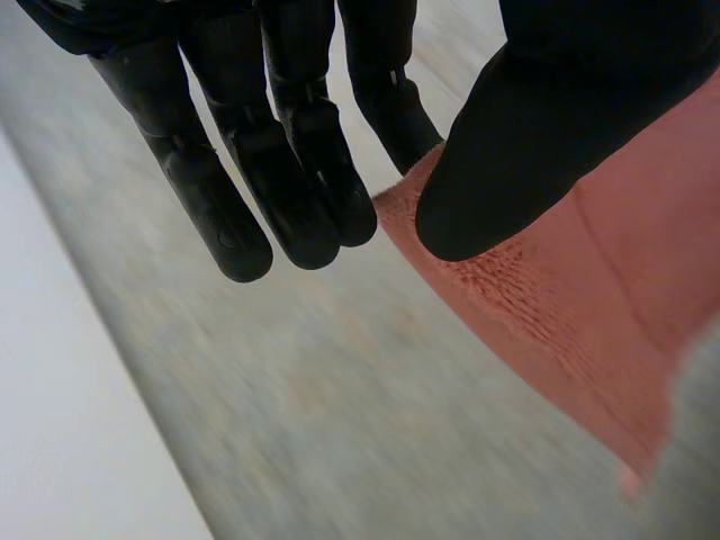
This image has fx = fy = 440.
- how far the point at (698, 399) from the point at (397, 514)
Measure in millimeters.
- roughly 329 mm
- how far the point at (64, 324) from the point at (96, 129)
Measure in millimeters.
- roughly 312 mm
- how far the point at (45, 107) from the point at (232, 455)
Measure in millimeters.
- roughly 640 mm
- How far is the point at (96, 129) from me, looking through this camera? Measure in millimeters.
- roughly 683 mm
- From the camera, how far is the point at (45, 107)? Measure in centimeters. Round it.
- roughly 72 cm
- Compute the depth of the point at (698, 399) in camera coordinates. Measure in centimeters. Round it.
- roughly 44 cm
